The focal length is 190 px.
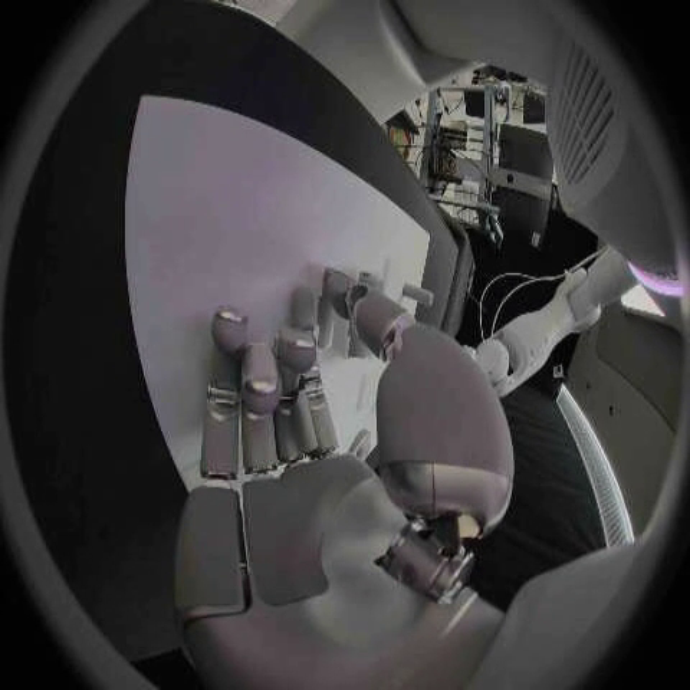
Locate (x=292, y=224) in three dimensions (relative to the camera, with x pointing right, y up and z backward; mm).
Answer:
(-30, 61, -113)

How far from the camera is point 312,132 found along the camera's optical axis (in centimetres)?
10.0

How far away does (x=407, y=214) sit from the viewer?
224 mm

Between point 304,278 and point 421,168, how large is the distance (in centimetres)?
115.8

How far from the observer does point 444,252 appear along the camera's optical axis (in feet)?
1.440

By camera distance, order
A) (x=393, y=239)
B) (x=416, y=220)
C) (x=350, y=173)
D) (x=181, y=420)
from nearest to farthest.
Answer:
(x=181, y=420) < (x=350, y=173) < (x=393, y=239) < (x=416, y=220)

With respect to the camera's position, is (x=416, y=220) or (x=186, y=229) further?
(x=416, y=220)

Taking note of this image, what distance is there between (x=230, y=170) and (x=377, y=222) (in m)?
0.141

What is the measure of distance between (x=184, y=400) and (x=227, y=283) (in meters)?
0.062

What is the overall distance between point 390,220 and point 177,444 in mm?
250

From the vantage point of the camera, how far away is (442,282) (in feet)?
1.603

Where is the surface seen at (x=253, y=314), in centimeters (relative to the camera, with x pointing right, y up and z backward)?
(-5.4, 1.5, -11.3)

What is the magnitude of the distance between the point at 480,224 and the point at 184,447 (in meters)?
1.495

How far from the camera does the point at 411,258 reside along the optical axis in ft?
0.863

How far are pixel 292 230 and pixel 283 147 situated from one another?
0.044 m

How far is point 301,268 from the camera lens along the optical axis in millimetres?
129

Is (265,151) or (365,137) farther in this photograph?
(365,137)

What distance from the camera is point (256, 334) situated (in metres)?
0.118

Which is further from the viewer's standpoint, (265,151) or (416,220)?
(416,220)

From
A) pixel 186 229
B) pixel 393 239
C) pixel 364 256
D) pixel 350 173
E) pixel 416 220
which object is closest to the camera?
pixel 186 229

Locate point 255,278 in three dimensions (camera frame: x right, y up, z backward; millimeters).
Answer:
(-51, 31, -106)

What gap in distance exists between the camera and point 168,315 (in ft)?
0.244

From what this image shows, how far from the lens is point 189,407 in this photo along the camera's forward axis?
9.4cm
